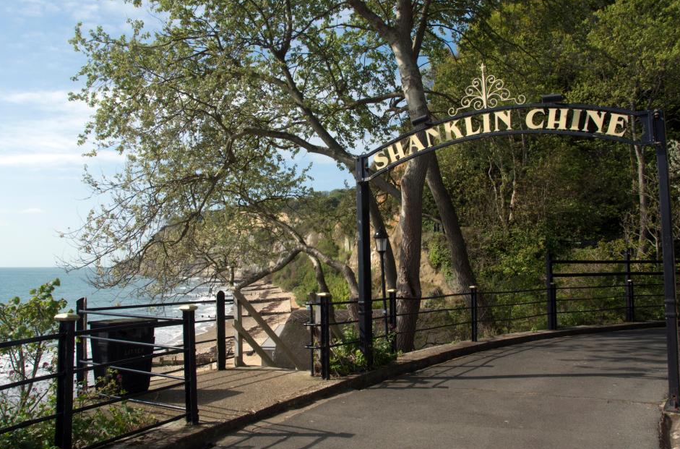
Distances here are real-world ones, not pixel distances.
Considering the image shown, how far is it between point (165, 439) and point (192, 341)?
0.98 metres

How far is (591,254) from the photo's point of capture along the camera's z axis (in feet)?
67.1

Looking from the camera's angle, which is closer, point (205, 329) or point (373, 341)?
point (373, 341)

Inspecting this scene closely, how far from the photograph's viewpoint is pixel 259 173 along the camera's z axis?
1677 cm

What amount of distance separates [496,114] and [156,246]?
925cm

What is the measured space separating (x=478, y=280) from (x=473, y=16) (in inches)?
415

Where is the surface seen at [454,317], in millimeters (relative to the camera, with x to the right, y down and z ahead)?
(3946, 3202, 19173)

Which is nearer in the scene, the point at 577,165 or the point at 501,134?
the point at 501,134

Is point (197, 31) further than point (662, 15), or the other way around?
point (662, 15)

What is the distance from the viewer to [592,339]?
1197cm

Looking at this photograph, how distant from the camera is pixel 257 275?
17.8 m

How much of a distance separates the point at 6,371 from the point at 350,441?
3.55 m

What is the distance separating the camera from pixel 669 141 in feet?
60.7

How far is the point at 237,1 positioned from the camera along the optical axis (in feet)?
42.4

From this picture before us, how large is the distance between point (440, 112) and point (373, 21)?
5.04 meters

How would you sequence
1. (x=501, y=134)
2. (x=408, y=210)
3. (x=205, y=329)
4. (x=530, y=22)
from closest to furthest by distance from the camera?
(x=501, y=134), (x=408, y=210), (x=530, y=22), (x=205, y=329)

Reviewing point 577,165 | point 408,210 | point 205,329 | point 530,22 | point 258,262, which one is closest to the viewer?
point 408,210

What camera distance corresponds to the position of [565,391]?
23.9ft

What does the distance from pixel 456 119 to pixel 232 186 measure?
942cm

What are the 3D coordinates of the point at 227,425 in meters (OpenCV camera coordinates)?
(-1.16, 2.07, 5.75)

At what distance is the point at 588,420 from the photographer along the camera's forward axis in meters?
5.96

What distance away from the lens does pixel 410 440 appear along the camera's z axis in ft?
17.6

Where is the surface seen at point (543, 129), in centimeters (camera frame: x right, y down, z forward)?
(271, -126, 743)
